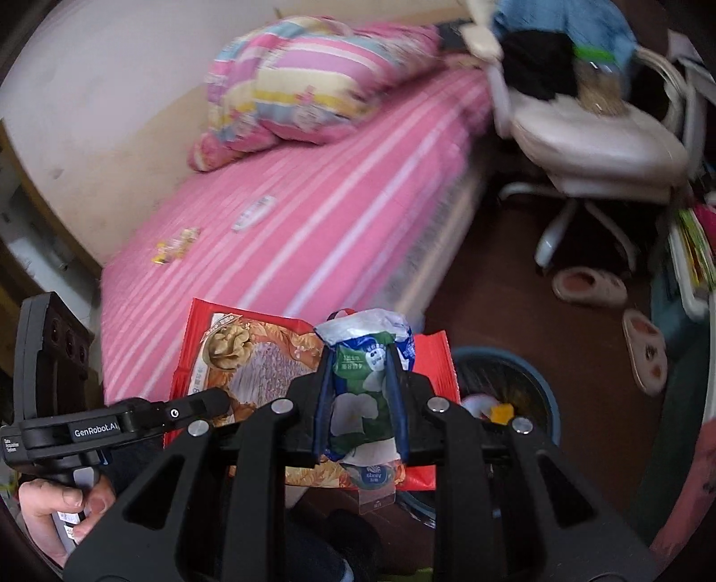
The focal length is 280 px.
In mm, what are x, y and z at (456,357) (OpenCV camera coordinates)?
(153, 109, 407)

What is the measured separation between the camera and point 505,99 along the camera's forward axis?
457 millimetres

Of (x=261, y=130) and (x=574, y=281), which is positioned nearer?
(x=574, y=281)

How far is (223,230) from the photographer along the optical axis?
544 millimetres

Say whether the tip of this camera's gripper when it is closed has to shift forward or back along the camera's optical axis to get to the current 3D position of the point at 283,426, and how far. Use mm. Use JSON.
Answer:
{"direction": "back", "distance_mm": 58}

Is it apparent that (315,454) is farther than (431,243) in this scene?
No

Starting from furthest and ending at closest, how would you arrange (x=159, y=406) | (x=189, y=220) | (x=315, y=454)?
(x=189, y=220), (x=159, y=406), (x=315, y=454)

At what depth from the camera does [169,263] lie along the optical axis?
572 millimetres

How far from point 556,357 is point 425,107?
74.0 cm

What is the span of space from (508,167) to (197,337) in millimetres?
1339

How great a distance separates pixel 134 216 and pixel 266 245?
1.716 meters

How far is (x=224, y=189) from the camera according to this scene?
76.3 centimetres

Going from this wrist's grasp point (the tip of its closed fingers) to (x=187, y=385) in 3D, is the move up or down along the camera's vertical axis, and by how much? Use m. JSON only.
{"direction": "down", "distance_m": 0.030}

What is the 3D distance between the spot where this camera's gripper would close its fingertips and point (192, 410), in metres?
0.109

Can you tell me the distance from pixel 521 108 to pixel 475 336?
612 mm

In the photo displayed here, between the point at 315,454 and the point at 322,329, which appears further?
the point at 322,329

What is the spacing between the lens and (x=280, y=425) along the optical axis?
0.232 feet

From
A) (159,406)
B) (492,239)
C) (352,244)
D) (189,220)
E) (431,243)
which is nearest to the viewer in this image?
(159,406)

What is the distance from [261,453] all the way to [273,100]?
31.35 inches

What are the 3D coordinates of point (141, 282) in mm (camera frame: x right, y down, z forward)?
(-614, -14, 601)

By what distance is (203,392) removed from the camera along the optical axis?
14.6cm

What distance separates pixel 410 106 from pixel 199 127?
5.635 ft

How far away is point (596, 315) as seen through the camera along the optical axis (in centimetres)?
57.2

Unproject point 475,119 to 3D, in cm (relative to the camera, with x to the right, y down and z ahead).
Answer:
(34.3, -49.4, 64.8)

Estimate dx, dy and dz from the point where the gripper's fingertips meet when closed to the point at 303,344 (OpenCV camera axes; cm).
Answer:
(-4.3, 0.6, 7.4)

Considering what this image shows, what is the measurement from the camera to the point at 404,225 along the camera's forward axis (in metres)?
0.497

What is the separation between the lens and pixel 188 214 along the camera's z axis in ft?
2.554
